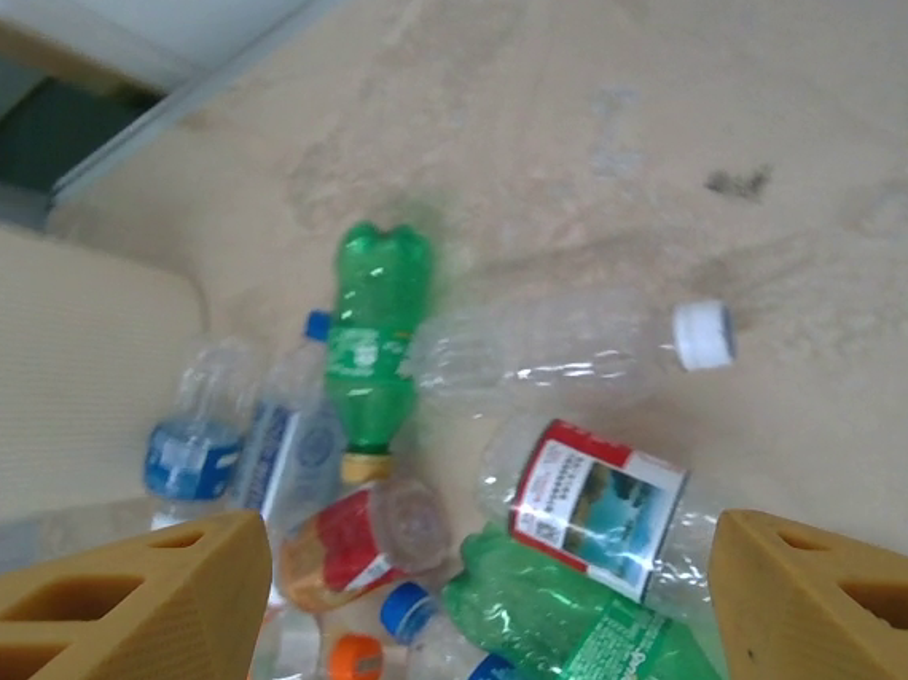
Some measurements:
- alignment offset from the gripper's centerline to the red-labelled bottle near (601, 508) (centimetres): right 4.7, down 12.1
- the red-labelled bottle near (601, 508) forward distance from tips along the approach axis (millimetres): 131
